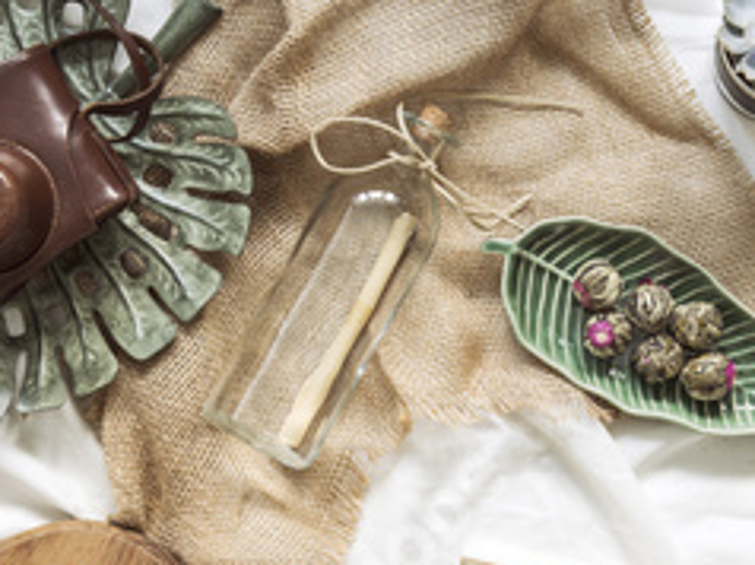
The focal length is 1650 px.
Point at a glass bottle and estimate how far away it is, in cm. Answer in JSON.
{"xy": [331, 306], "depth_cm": 86.6}
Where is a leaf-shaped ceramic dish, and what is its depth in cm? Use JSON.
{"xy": [617, 376], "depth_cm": 86.0}
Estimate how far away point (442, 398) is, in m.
0.862
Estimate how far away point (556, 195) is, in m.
0.862
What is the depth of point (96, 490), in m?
0.868
